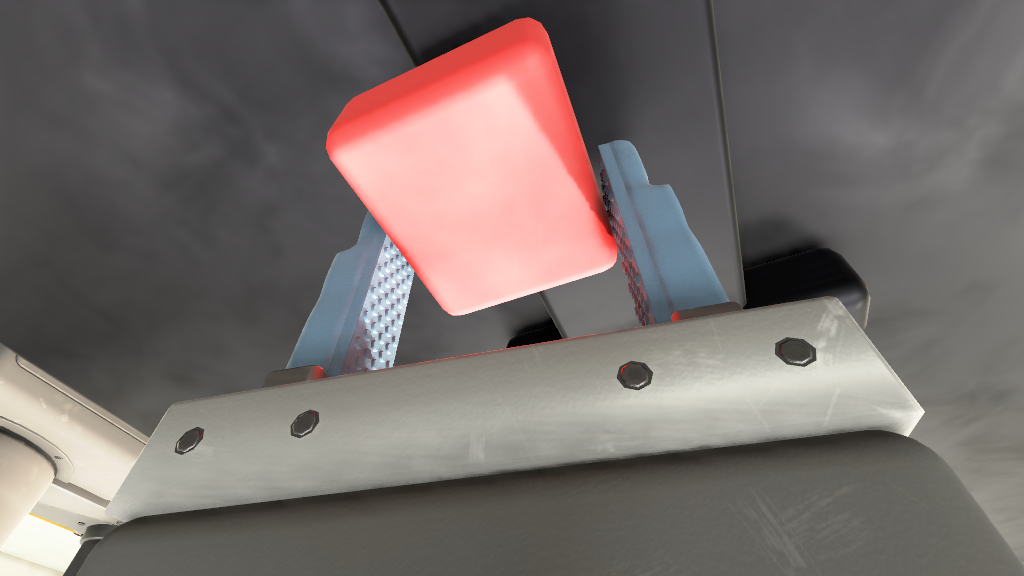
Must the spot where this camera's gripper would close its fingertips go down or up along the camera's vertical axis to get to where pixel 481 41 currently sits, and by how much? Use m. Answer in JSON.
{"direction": "up", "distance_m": 0.029}

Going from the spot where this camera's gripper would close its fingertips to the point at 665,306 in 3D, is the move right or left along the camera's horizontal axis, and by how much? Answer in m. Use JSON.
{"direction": "right", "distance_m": 0.032}

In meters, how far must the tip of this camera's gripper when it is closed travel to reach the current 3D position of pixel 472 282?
0.033

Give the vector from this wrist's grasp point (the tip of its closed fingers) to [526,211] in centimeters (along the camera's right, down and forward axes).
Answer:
(0.7, 1.1, -3.0)

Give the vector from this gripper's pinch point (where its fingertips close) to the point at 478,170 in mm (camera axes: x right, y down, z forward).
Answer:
(-5, 2, -38)

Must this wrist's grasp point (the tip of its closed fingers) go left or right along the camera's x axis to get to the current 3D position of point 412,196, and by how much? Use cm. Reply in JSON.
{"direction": "left", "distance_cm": 2.3}

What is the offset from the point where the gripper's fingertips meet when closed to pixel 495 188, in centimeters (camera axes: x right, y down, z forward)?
(-0.1, 0.6, -3.5)

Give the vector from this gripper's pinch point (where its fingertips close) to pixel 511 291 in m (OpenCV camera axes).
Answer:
(0.003, 0.032, -0.010)

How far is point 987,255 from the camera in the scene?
23.4 cm

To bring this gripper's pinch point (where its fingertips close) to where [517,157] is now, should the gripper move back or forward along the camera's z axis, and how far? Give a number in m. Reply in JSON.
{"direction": "back", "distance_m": 0.040}

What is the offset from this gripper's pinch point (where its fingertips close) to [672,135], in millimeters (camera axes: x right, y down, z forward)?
(58, -21, 6)

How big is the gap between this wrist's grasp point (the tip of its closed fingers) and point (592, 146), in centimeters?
3.7

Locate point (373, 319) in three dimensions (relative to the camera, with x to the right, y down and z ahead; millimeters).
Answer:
(-35, 8, 114)

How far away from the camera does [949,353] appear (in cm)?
28.8

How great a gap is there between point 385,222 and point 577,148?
54 millimetres

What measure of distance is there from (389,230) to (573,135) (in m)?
0.055

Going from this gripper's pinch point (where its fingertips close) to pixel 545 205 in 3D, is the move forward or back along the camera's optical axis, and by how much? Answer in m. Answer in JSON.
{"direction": "back", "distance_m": 0.031}

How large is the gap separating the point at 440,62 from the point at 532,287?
0.067 metres

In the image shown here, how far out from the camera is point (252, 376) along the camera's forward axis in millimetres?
300

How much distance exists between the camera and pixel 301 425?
70 millimetres
